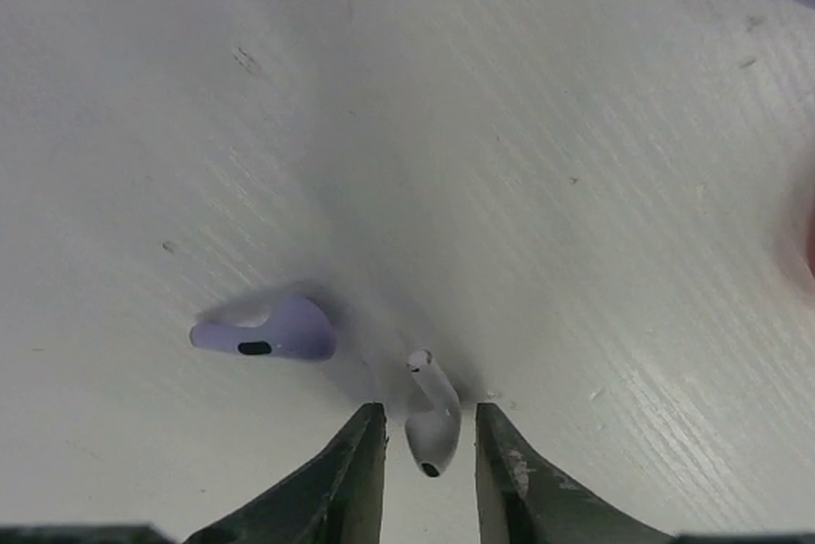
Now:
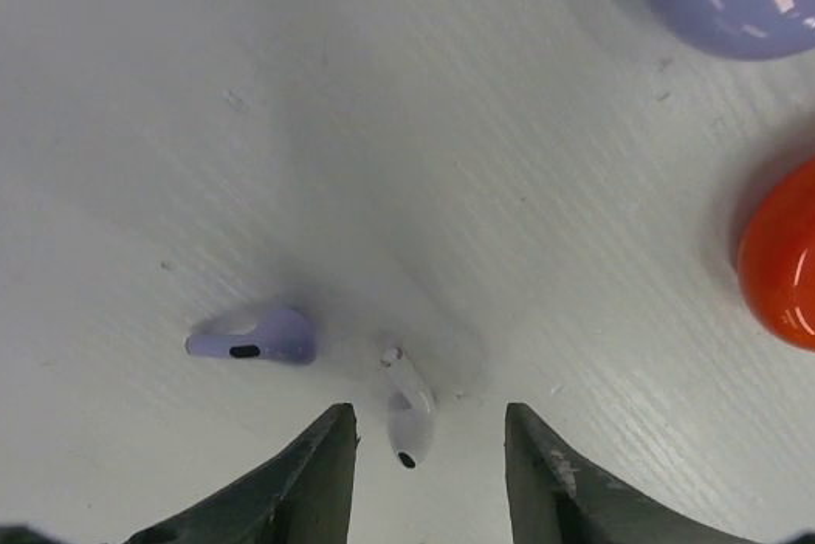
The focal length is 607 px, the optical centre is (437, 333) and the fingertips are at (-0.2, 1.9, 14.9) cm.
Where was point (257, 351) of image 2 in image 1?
[269, 348]
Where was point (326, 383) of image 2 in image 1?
[344, 381]
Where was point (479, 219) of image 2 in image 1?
[522, 203]
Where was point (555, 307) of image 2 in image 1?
[602, 303]
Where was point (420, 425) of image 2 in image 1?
[443, 427]
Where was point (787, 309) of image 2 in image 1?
out of view
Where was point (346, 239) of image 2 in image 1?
[369, 223]
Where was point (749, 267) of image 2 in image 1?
out of view
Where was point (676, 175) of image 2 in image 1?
[754, 156]
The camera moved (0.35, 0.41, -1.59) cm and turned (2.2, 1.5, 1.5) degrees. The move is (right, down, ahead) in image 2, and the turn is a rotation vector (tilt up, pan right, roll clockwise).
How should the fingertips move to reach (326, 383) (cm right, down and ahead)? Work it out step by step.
In image 1: (344, 381)
Lens distortion: small
Without the rotation = (344, 381) rotated by (-2.2, -1.5, -1.5) degrees = (329, 407)
Parallax in y = 407 - 383 = 24 px
Pixels from centre = 407 - 333 = 74 px
Depth = (focal length * move down - pixels from centre * move ahead) / parallax = (607 * 0.41 - 74 * (-1.59)) / 24 = (248.87 - (-117.66)) / 24 = 366.53 / 24 = 15.3 cm
Right of the camera = (x - centre x) * depth / focal length = (326 - 437) * 15.3 / 607 = -2.8 cm
Down from the camera = (y - centre y) * depth / focal length = (383 - 333) * 15.3 / 607 = 1.3 cm
From the fingertips = (right, down, depth) - fingertips = (-2.8, 1.3, 15.3) - (-0.2, 1.9, 14.9) = (-2.6, -0.6, 0.4) cm
Would the fingertips close on that exact spot? maybe
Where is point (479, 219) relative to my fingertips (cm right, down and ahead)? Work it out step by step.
In image 1: (522, 203)
Lens distortion: small
Without the rotation = (522, 203) rotated by (-2.2, -1.5, -1.5) degrees = (502, 226)
Parallax in x = 502 - 479 = 23 px
Pixels from centre = 502 - 437 = 65 px
Depth = (focal length * move right - pixels from centre * move ahead) / parallax = (607 * 0.35 - 65 * (-1.59)) / 23 = (212.45 - (-103.35)) / 23 = 315.8 / 23 = 13.7 cm
Right of the camera = (x - centre x) * depth / focal length = (479 - 437) * 13.7 / 607 = 0.9 cm
Down from the camera = (y - centre y) * depth / focal length = (219 - 333) * 13.7 / 607 = -2.6 cm
From the fingertips = (right, down, depth) - fingertips = (0.9, -2.6, 13.7) - (-0.2, 1.9, 14.9) = (1.1, -4.5, -1.2) cm
Would the fingertips close on that exact spot? no
